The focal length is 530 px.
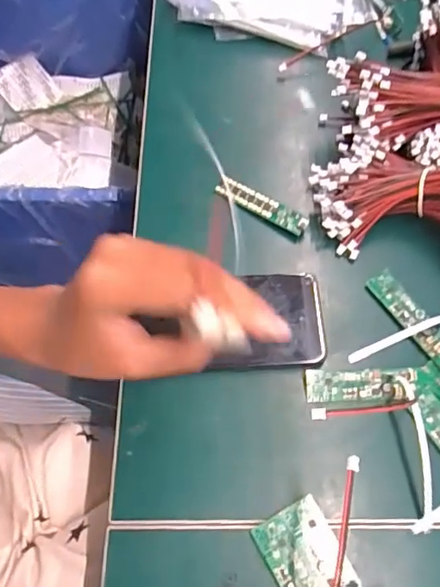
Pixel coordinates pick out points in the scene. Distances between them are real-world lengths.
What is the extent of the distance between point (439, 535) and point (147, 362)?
225 mm

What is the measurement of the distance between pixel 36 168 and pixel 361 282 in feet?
1.798

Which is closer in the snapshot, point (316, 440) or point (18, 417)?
point (316, 440)

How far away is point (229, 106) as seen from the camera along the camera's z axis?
47.6cm

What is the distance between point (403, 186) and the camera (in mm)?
397

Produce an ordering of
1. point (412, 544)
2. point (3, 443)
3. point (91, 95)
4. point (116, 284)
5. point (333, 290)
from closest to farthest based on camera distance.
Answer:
point (116, 284), point (412, 544), point (333, 290), point (3, 443), point (91, 95)

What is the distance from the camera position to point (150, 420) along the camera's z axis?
35.6 centimetres

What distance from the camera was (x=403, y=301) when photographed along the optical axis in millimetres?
394

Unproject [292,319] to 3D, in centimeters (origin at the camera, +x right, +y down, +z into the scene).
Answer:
(5.2, 1.9, 38.1)

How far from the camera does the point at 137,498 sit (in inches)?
13.34

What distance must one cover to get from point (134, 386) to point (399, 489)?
19.1cm

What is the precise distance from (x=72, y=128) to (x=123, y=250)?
65.7cm

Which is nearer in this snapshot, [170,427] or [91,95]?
[170,427]

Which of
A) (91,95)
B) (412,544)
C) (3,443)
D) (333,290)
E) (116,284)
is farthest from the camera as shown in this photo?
(91,95)

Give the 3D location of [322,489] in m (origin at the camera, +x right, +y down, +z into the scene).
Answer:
(0.067, 0.127, 0.340)

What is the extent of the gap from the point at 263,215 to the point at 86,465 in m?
0.282

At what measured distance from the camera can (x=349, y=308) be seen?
39.7 centimetres

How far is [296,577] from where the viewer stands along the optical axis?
0.315m

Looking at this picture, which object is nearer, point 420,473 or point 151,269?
point 151,269

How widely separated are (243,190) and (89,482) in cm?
29.9

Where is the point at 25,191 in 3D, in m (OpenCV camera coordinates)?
(-0.218, -0.114, 0.606)

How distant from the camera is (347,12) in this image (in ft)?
1.665

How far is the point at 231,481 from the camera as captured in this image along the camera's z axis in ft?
1.118
